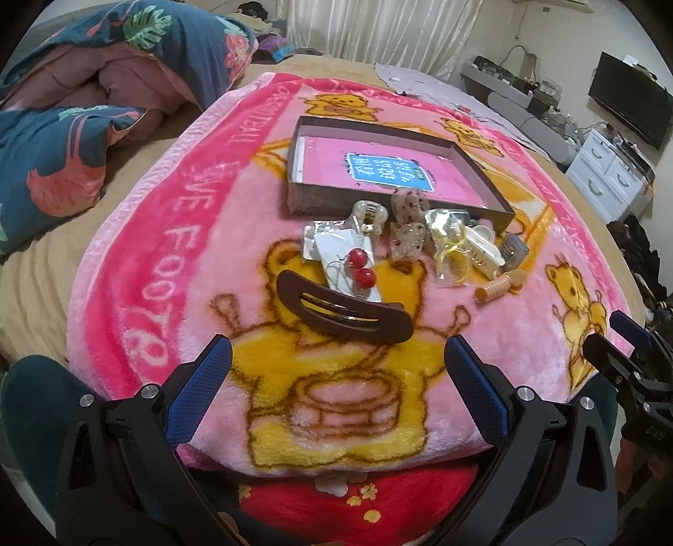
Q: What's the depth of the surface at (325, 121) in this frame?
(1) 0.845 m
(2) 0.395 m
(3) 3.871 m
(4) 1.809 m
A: 2
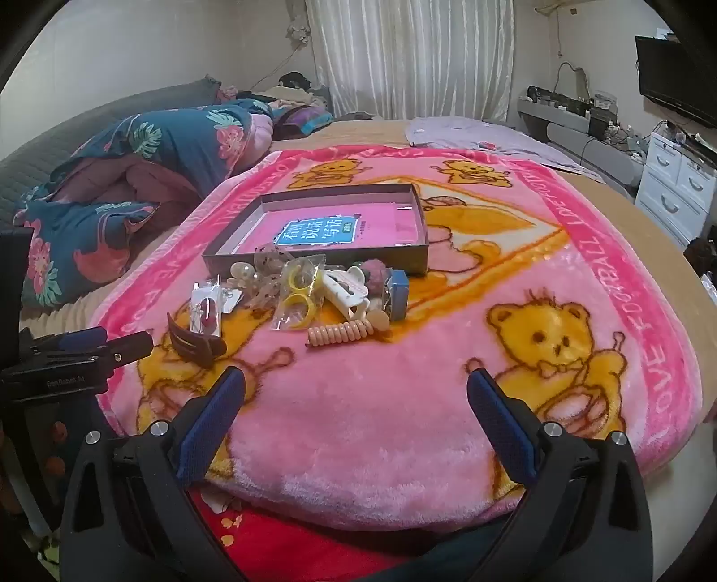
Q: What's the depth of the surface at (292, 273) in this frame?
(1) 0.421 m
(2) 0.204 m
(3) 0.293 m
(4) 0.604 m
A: 3
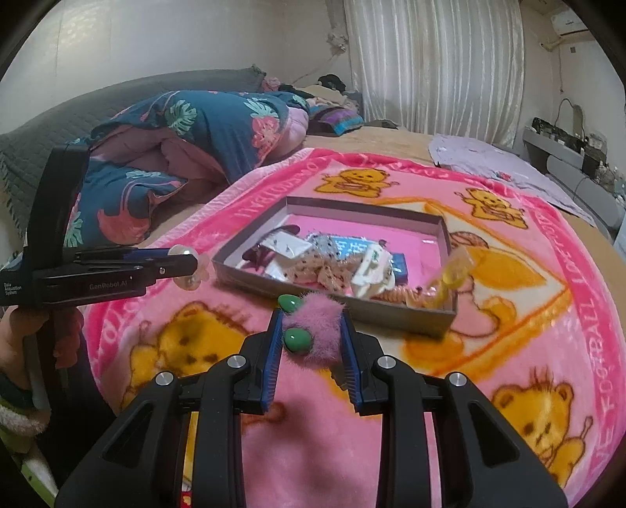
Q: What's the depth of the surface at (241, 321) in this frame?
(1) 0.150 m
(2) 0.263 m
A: 2
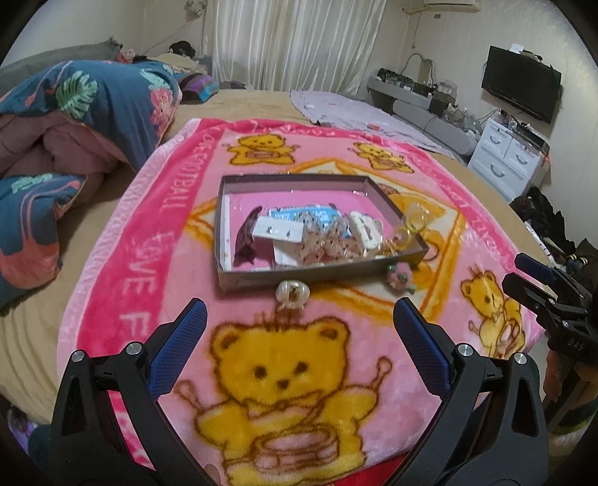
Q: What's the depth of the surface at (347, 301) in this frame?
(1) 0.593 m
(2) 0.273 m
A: 2
